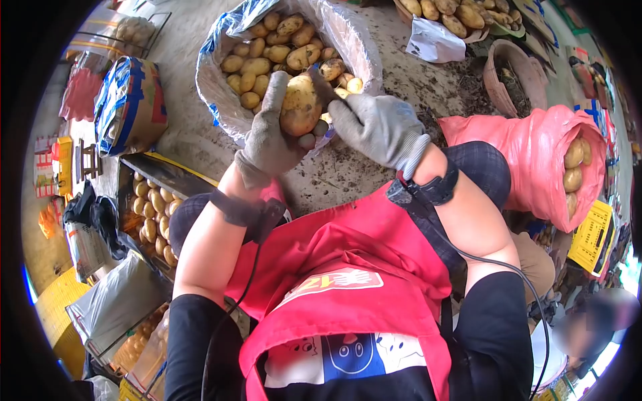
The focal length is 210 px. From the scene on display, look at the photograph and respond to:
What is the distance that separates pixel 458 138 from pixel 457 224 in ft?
1.557

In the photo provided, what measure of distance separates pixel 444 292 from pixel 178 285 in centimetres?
48.6

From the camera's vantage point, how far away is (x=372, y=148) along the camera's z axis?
0.227 meters

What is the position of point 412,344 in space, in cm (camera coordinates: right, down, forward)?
(8.3, 14.1, 17.2)

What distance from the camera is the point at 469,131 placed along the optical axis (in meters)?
0.532

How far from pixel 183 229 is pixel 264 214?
5.88 inches

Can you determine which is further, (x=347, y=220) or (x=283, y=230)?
(x=347, y=220)

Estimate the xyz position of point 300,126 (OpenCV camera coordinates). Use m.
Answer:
(-0.041, -0.101, 0.229)

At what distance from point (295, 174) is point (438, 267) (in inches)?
20.95

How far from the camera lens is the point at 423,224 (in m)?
0.353

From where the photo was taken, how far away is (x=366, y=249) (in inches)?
16.88

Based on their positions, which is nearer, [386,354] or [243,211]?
[386,354]

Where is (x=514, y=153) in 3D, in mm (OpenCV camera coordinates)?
(475, -154, 368)

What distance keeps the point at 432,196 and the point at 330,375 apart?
23.8 centimetres

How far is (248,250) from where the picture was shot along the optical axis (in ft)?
1.130

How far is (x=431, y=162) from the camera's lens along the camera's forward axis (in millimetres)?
220

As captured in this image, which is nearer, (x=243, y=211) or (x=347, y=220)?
(x=243, y=211)

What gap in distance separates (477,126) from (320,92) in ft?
1.941

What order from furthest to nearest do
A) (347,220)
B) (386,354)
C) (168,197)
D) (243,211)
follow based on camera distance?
(168,197) > (347,220) > (243,211) > (386,354)

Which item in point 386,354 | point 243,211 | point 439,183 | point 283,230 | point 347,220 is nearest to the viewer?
point 386,354

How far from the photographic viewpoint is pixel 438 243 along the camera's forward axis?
0.337m

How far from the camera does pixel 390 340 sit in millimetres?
187

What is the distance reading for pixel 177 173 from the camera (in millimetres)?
591
